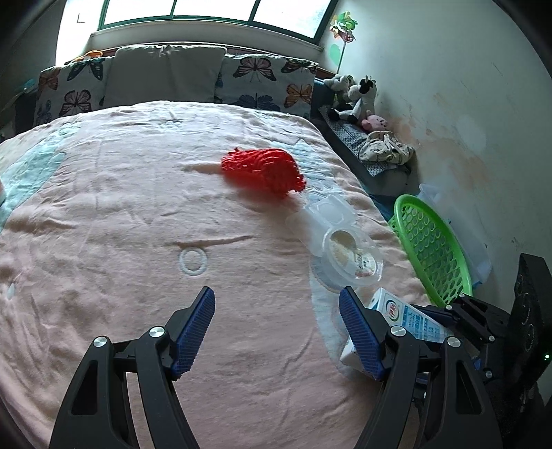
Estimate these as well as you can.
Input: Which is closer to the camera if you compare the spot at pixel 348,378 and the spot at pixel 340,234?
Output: Pretty sure it's the spot at pixel 348,378.
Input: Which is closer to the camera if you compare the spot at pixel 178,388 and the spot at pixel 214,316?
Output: Pretty sure it's the spot at pixel 178,388.
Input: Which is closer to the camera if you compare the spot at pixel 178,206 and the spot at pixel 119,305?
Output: Pretty sure it's the spot at pixel 119,305.
